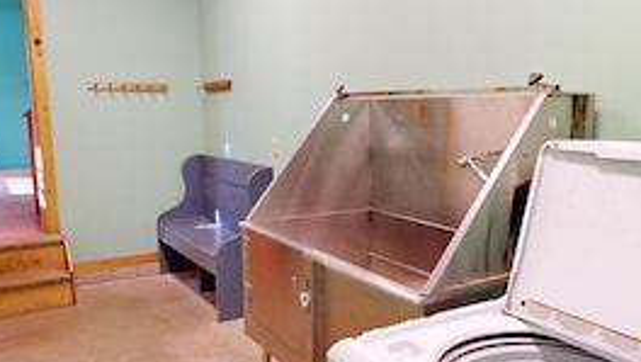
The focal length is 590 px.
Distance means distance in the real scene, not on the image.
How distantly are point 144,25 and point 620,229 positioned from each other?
169 inches

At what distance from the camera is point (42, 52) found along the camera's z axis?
177 inches

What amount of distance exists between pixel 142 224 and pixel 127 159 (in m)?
0.54

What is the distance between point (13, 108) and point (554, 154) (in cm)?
1043

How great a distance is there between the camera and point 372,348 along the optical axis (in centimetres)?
116

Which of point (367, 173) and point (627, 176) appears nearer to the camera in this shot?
point (627, 176)

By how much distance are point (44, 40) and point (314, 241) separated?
3.03 m

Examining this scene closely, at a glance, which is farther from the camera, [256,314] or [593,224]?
[256,314]

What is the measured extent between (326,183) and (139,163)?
2670 mm

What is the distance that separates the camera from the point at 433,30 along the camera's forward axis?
2434 millimetres

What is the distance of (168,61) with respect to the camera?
4.89 metres

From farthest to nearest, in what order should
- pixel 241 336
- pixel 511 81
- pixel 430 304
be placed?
pixel 241 336 → pixel 511 81 → pixel 430 304

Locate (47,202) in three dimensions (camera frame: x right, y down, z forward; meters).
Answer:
(-1.97, 0.17, 4.60)

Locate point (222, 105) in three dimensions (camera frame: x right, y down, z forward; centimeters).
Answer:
(-72, -57, 465)

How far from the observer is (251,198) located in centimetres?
389

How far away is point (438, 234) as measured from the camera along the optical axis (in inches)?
93.6

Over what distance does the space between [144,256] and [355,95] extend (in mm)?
3020

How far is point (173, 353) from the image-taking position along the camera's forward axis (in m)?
3.33

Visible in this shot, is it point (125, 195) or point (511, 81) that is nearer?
point (511, 81)

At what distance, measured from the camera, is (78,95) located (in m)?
4.65

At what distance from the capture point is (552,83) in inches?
75.8

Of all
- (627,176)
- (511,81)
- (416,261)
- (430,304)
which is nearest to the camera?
(627,176)

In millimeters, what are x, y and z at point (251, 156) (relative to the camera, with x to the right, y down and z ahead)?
(-451, -161, 4187)
